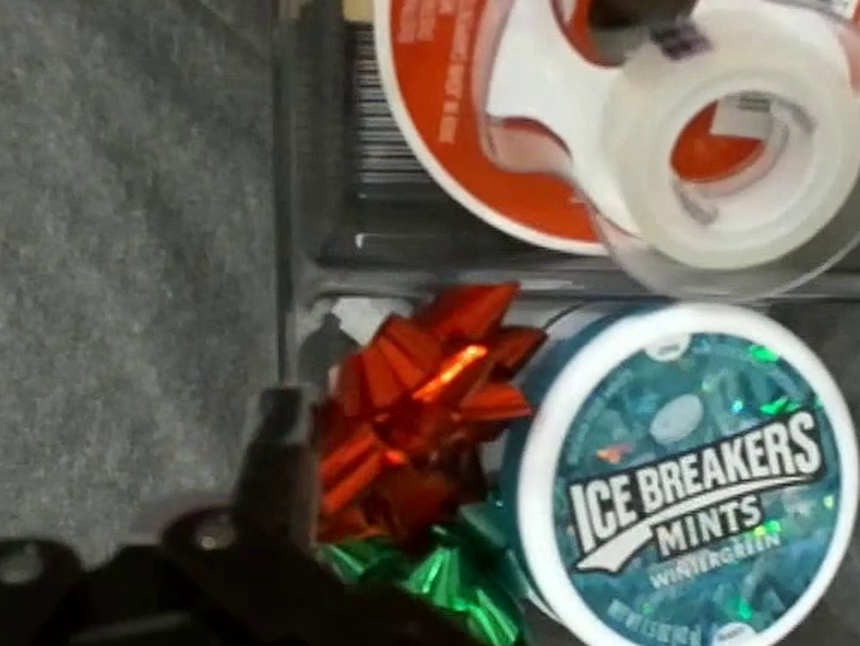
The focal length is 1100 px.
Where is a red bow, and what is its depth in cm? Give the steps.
Location: (417, 414)
Endpoints: (338, 543), (499, 283)
Apparent span = √((499 − 338)² + (543 − 283)²) = 306 px
Real span ≈ 6.5 cm
Depth = focal length × real span ÷ apparent span = 1100 × 6.5 ÷ 306 = 23.4 cm
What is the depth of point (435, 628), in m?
0.093
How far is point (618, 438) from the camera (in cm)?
23.7
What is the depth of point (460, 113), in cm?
20.8
